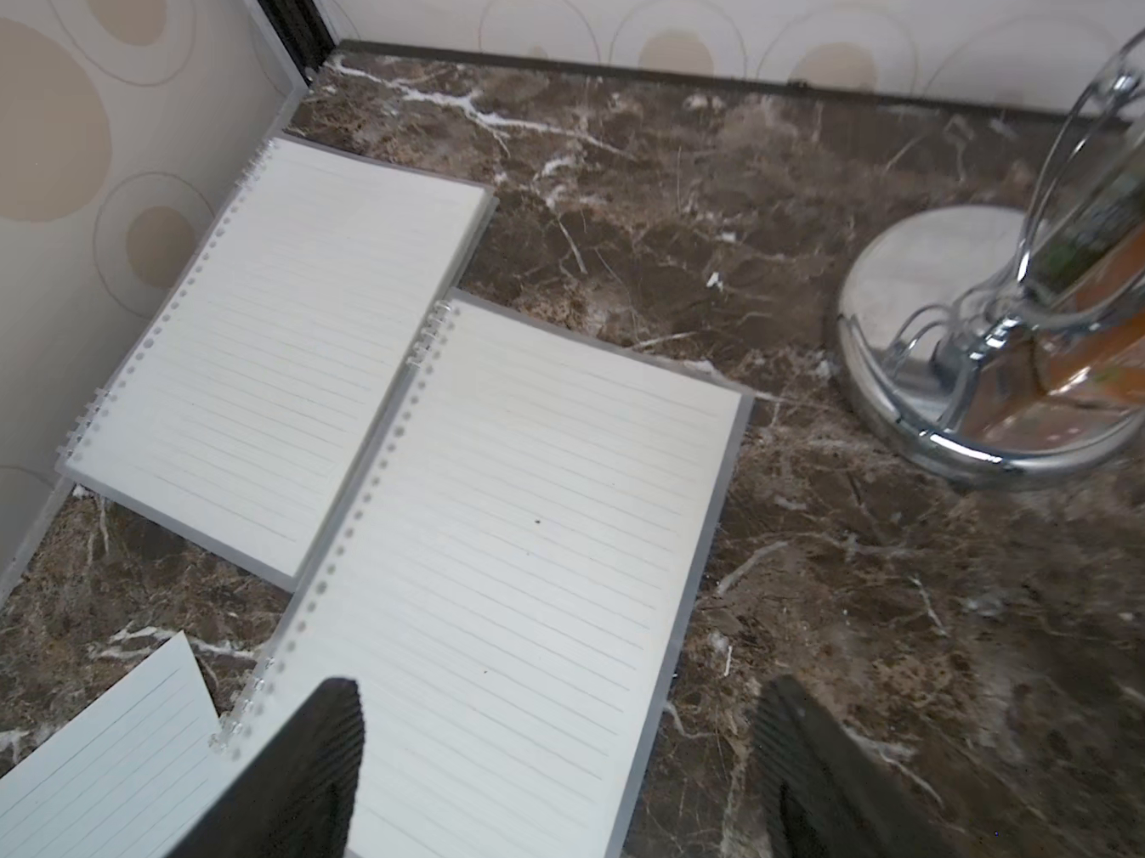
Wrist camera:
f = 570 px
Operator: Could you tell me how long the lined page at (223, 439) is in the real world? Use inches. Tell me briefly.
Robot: 10.0 inches end to end.
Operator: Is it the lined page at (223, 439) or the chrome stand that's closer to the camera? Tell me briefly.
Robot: The chrome stand is closest.
